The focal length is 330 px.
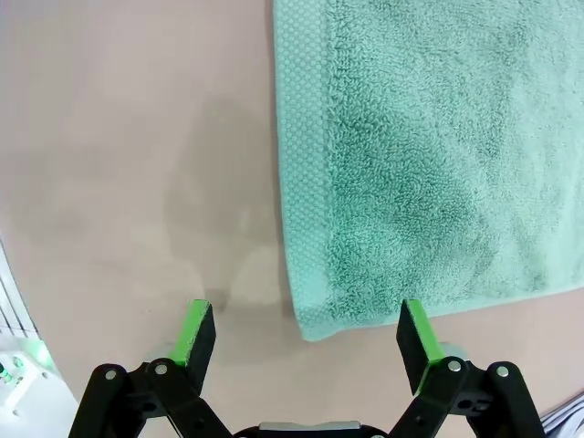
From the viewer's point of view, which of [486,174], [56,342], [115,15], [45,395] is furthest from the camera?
[45,395]

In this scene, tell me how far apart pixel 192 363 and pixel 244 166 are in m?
0.077

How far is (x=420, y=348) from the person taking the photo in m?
0.104

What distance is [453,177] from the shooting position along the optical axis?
138 mm

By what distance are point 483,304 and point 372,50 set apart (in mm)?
151

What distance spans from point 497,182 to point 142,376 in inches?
6.76

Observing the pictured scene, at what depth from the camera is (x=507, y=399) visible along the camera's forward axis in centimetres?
7.2

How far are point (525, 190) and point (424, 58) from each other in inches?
3.44

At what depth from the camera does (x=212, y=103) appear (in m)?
0.120

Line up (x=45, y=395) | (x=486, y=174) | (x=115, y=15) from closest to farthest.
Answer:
(x=115, y=15) < (x=486, y=174) < (x=45, y=395)

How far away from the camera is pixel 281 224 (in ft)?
0.465

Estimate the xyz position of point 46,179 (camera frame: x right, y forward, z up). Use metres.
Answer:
(-0.117, 0.124, 0.022)

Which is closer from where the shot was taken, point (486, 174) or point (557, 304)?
point (486, 174)

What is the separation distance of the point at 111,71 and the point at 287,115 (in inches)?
2.98

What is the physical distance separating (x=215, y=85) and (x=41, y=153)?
8.9cm

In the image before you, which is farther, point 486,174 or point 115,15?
point 486,174

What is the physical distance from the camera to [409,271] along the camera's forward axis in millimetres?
155

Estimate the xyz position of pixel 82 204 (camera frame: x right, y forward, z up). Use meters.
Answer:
(-0.097, 0.131, 0.010)

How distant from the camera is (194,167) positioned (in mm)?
129

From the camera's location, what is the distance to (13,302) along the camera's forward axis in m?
0.306

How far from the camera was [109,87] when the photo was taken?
0.113 meters

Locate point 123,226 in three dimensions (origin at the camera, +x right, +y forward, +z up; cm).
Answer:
(-7.7, 13.7, 0.0)

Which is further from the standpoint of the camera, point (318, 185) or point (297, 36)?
point (318, 185)
